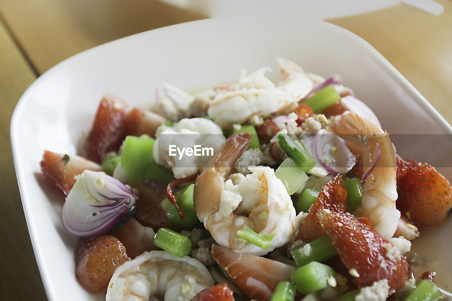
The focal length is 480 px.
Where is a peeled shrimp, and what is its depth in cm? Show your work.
Pixel: (378, 176)
Endpoints: (355, 113), (392, 235)
Size in pixels = sqrt((392 - 355)**2 + (235 - 113)**2) = 127 px
True size ~ 5.1 cm
Depth = focal length * true size / size in pixels = 480 * 5.1 / 127 = 19.3 cm
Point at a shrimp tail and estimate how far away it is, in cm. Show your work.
Pixel: (229, 153)
Endpoints: (216, 170), (247, 133)
Size in pixels = sqrt((247 - 216)**2 + (170 - 133)**2) = 48 px
True size ~ 2.0 cm
Depth = focal length * true size / size in pixels = 480 * 2.0 / 48 = 20.0 cm
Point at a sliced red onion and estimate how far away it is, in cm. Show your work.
Pixel: (96, 204)
Endpoints: (64, 226), (125, 186)
Size in pixels = sqrt((125 - 64)**2 + (226 - 186)**2) = 73 px
True size ~ 3.2 cm
Depth = focal length * true size / size in pixels = 480 * 3.2 / 73 = 21.0 cm
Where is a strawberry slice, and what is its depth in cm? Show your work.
Pixel: (364, 250)
Endpoints: (317, 211), (403, 285)
Size in pixels = sqrt((403 - 317)**2 + (285 - 211)**2) = 113 px
True size ~ 4.1 cm
Depth = focal length * true size / size in pixels = 480 * 4.1 / 113 = 17.4 cm
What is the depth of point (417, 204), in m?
0.205
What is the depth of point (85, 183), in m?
0.208
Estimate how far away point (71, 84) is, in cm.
25.7
